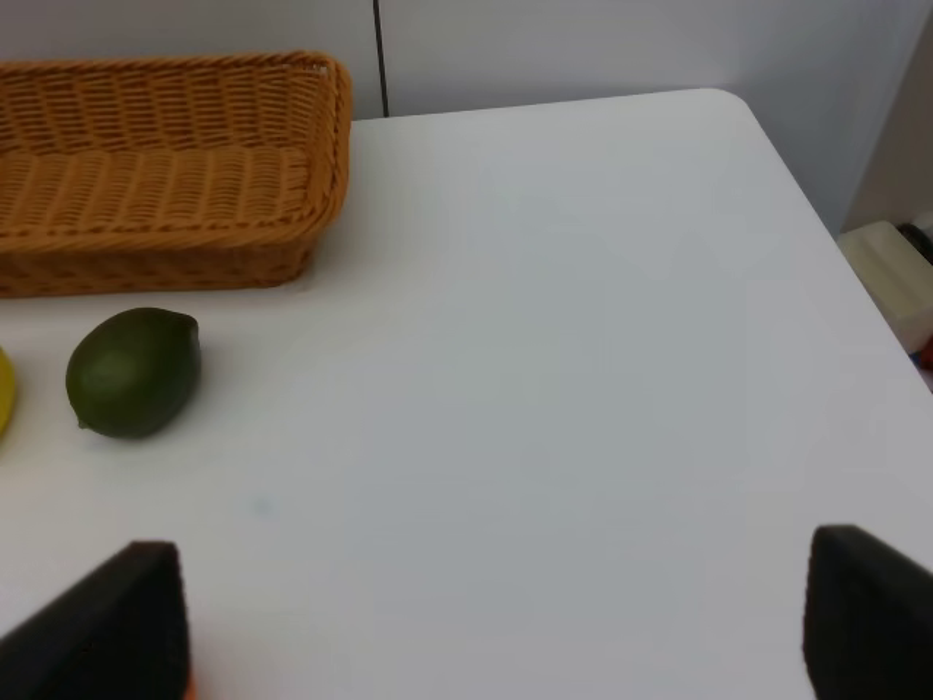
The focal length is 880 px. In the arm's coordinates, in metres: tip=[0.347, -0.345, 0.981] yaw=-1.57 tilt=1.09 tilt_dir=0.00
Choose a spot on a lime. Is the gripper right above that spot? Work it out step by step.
Lime: at (134, 372)
Going straight down, the gripper lands: below the image
Offset right in the image ≈ -0.168 m
Offset up in the image ≈ 0.228 m
Image right, in the arm's axes = (cos(yaw), sin(yaw)) = (cos(-1.57), sin(-1.57)) = (0.001, -1.000)
Image up, in the arm's axes = (-sin(yaw), cos(yaw)) = (1.000, 0.001)
Move = offset right * image right + offset up * image up = -0.168 * (0.001, -1.000) + 0.228 * (1.000, 0.001) = (0.228, 0.168) m
New position = tip + move = (0.347, -0.345) + (0.228, 0.168) = (0.575, -0.177) m
Distance to move = sqrt(0.228^2 + 0.168^2) = 0.283 m
Lined up (within 0.02 m)? 0.283 >= 0.02, so no
